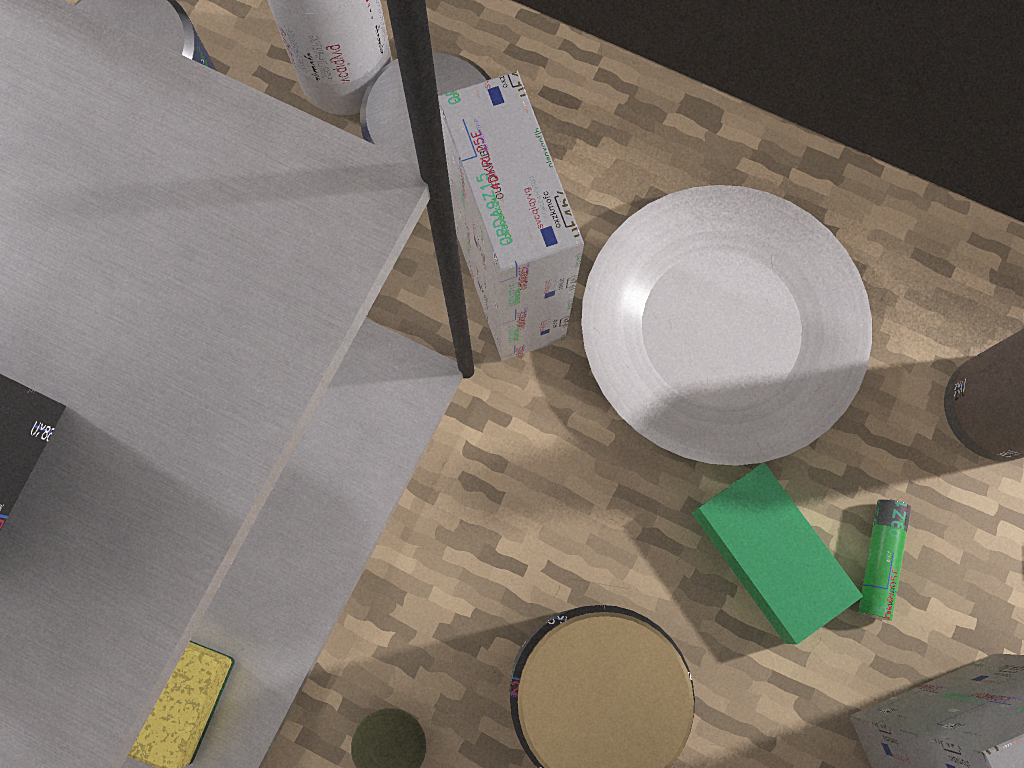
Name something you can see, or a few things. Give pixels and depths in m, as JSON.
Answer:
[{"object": "plate", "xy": [726, 325], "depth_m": 0.643}, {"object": "jar", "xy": [601, 692], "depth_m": 0.492}]

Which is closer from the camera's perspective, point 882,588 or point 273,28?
point 882,588

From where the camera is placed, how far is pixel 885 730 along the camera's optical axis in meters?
0.544

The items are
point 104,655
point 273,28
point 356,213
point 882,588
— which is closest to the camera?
point 104,655

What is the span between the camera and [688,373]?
636 millimetres

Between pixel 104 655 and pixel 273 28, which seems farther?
pixel 273 28

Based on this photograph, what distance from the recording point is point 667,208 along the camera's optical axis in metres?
0.644

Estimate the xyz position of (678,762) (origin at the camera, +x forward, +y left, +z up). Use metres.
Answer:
(0.594, -0.091, -0.207)

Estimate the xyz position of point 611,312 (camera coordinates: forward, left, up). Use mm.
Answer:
(635, -58, 42)

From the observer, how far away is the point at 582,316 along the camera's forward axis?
0.628 m

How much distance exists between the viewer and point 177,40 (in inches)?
22.23

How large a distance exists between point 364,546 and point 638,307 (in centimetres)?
21.2

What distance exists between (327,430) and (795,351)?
277 millimetres

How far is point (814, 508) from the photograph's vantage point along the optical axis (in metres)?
0.624

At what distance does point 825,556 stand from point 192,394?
0.381 metres

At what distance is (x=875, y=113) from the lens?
3.106 ft

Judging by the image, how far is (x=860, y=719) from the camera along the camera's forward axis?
58.0 centimetres

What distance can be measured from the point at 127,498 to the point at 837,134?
83.5cm
